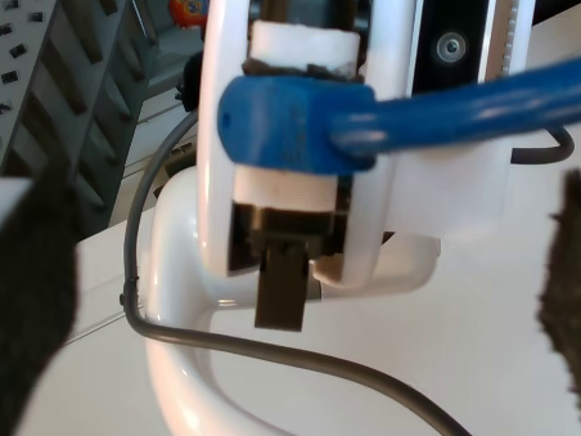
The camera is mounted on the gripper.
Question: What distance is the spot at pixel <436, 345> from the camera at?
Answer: 1446 millimetres

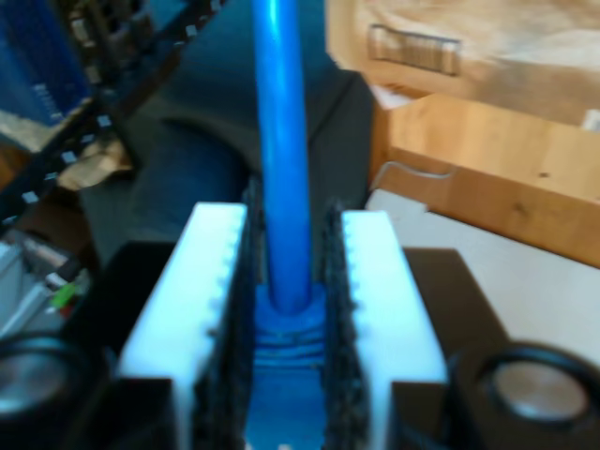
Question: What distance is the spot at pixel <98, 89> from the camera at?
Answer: 479 millimetres

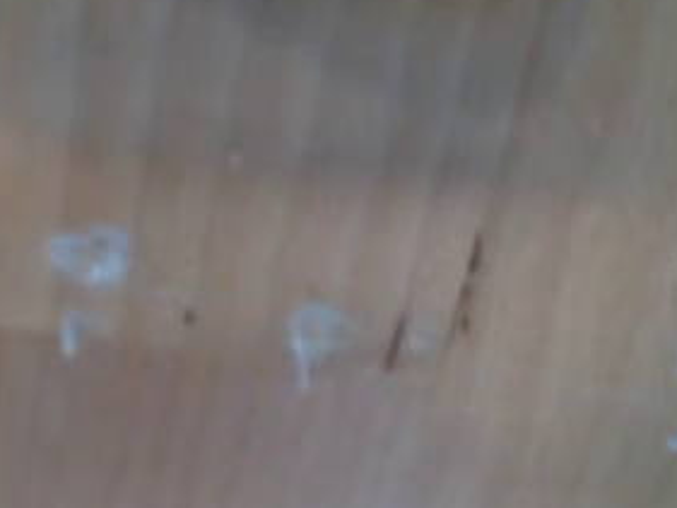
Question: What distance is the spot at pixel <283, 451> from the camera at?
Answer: 135 millimetres

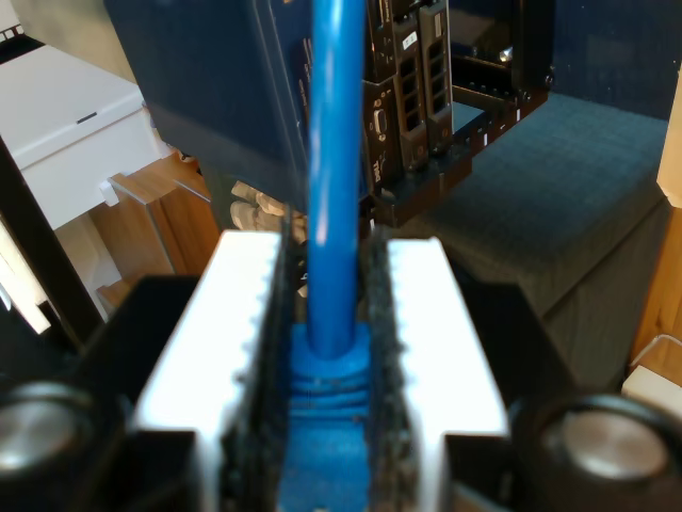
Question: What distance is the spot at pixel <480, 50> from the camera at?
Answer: 612 millimetres

